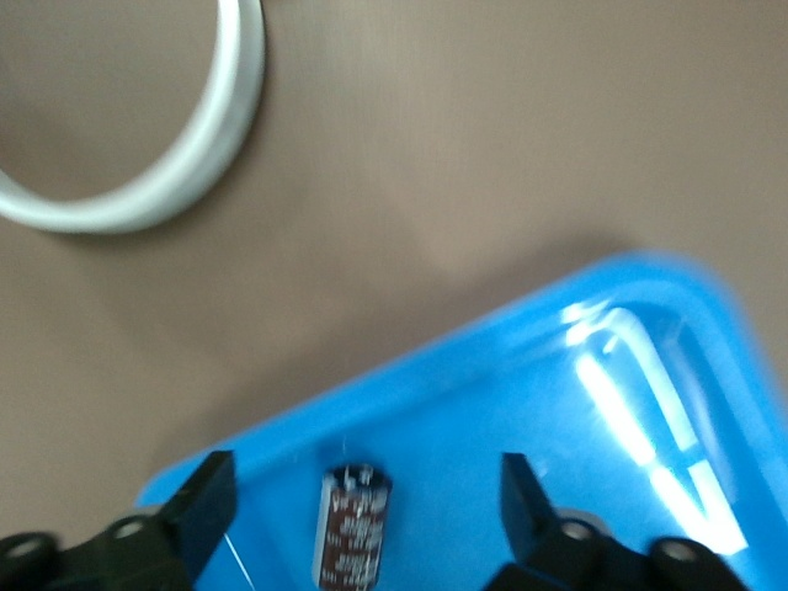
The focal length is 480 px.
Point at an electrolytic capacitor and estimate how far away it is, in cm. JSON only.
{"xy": [355, 526], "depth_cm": 19.7}
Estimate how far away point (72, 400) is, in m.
0.237
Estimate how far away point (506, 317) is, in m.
0.174
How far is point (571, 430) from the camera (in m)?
0.204
